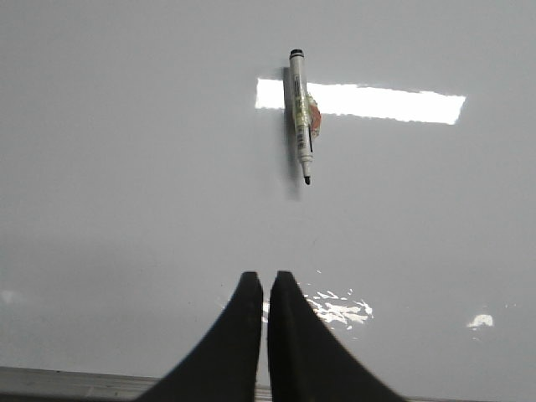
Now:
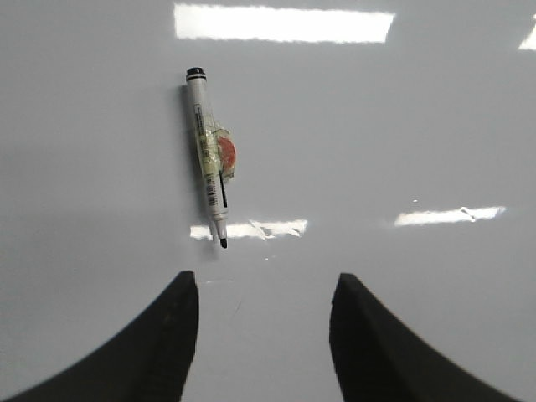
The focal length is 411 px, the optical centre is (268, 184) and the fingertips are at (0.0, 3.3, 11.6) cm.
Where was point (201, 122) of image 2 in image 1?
[298, 87]
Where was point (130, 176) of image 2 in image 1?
[238, 125]
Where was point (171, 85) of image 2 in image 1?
[276, 65]
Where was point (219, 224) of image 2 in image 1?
[305, 165]
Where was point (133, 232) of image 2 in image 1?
[236, 167]
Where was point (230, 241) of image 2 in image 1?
[312, 180]
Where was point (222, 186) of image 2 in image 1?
[310, 137]
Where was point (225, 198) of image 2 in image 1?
[311, 147]
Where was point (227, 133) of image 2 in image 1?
[316, 103]
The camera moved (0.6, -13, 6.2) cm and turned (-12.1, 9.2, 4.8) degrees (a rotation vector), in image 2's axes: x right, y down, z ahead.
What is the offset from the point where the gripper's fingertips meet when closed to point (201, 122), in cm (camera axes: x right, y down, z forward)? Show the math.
Same point in image 1: (298, 87)
Lens distortion: small
Without the rotation = (298, 87) rotated by (12.1, -9.2, -4.8) degrees = (219, -11)
Parallax in y = -11 - 122 = -133 px
Pixels from centre = -11 - 184 = -195 px
Depth = (focal length * move down - pixels from centre * move ahead) / parallax = (411 * (-13) - (-195) * 6.2) / (-133) = (-5343 - (-1209)) / (-133) = -4134 / (-133) = 31.1 cm
Right of the camera = (x - centre x) * depth / focal length = (201 - 268) * 31.1 / 411 = -5.1 cm
Down from the camera = (y - centre y) * depth / focal length = (122 - 184) * 31.1 / 411 = -4.7 cm
From the fingertips = (right, down, depth) - fingertips = (-5.1, -4.7, 31.1) - (0.0, 3.3, 11.6) = (-5.1, -8.0, 19.5) cm
If I closed now, would that point be between the fingertips? no
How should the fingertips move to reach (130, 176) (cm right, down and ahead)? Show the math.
Same point in image 1: (238, 125)
Lens distortion: small
Without the rotation = (238, 125) rotated by (12.1, -9.2, -4.8) degrees = (157, 35)
Parallax in y = 35 - 176 = -141 px
Pixels from centre = 35 - 184 = -149 px
Depth = (focal length * move down - pixels from centre * move ahead) / parallax = (411 * (-13) - (-149) * 6.2) / (-141) = (-5343 - (-923.8)) / (-141) = -4419.2 / (-141) = 31.3 cm
Right of the camera = (x - centre x) * depth / focal length = (130 - 268) * 31.3 / 411 = -10.5 cm
Down from the camera = (y - centre y) * depth / focal length = (176 - 184) * 31.3 / 411 = -0.6 cm
From the fingertips = (right, down, depth) - fingertips = (-10.5, -0.6, 31.3) - (0.0, 3.3, 11.6) = (-10.5, -3.9, 19.7) cm
If I closed now, would that point be between the fingertips? no
